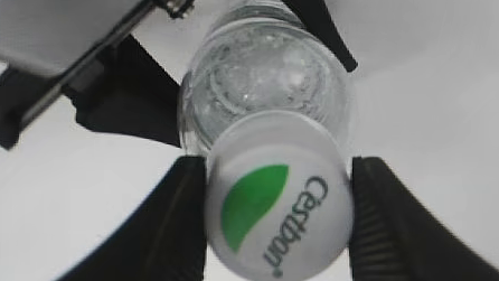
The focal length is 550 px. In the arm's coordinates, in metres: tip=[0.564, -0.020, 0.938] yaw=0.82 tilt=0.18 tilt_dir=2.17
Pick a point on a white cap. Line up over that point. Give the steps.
White cap: at (278, 214)
Where the gripper would land: (280, 198)
Error right in the picture ~ -0.001 m
Error up in the picture ~ 0.003 m
Picture right, in the arm's axes = (cos(yaw), sin(yaw)) = (cos(0.82), sin(0.82)) = (0.682, 0.731)
Picture up, in the arm's axes = (-sin(yaw), cos(yaw)) = (-0.731, 0.682)
Move = error right * picture right + error up * picture up = -0.001 * (0.682, 0.731) + 0.003 * (-0.731, 0.682) = (-0.003, 0.001) m
Goal = tip + move = (0.564, -0.020) + (-0.003, 0.001) = (0.561, -0.019) m
Length of the move = sqrt((-0.003)**2 + 0.001**2) = 0.003 m
Lined up before moving (within 0.02 m)? 0.003 < 0.02, so yes
